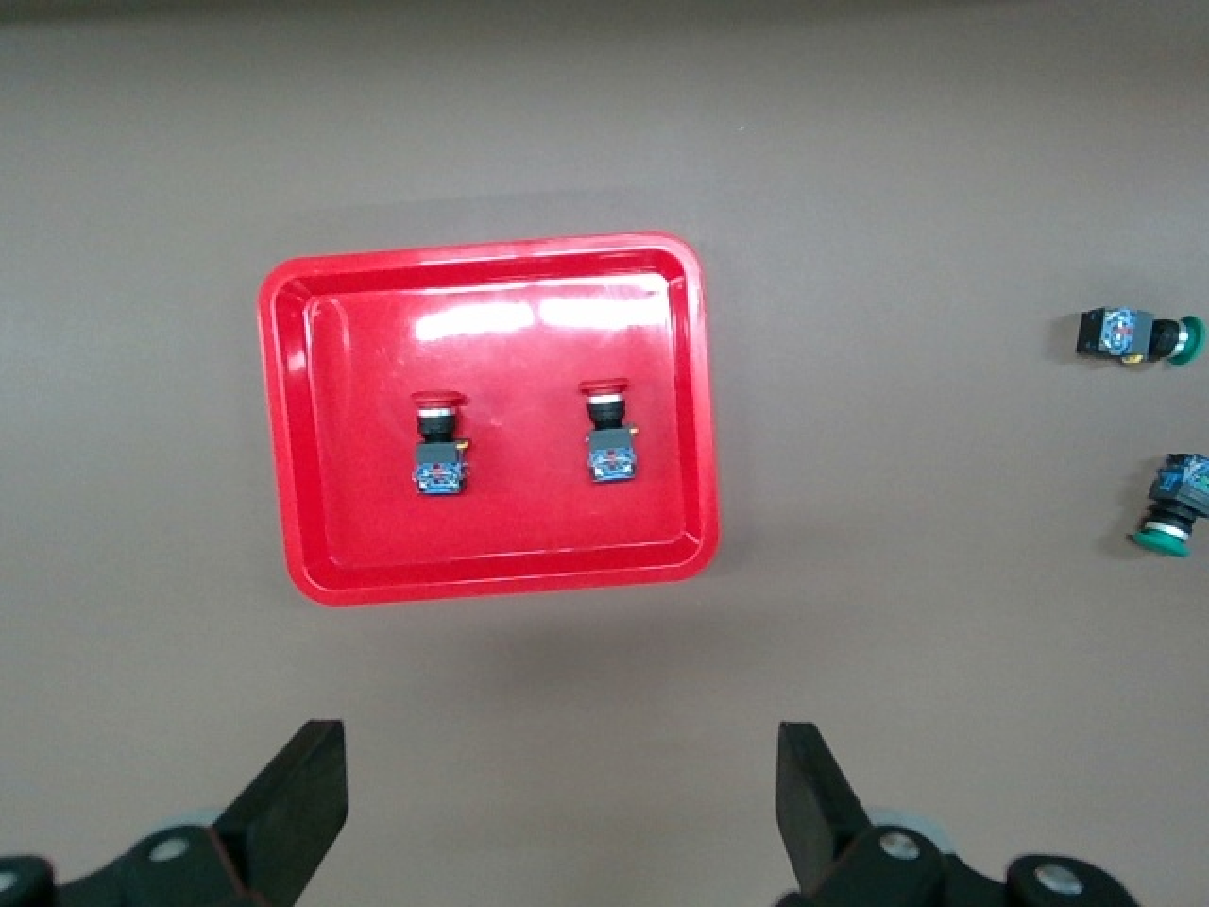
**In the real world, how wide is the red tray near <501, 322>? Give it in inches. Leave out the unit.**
13.0

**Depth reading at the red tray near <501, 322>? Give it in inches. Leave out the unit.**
22.5

